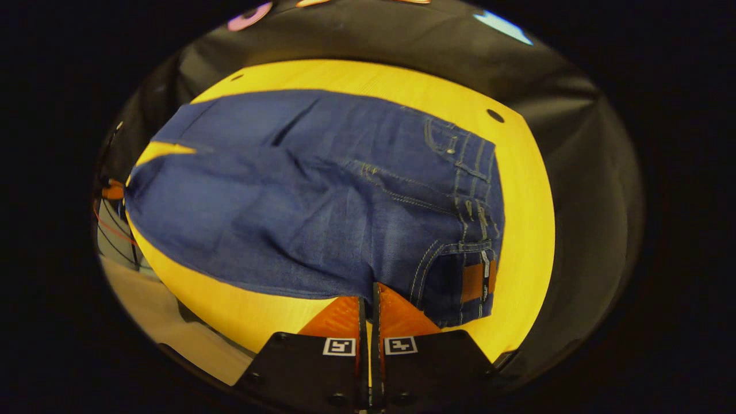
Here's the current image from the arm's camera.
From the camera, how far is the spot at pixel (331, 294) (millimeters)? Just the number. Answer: 138
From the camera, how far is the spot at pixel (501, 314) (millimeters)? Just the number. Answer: 172
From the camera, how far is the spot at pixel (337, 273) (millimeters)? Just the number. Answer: 144
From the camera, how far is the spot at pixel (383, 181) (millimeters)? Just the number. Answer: 188
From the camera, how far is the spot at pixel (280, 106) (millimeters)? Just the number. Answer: 223
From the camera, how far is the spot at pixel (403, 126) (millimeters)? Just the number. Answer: 226
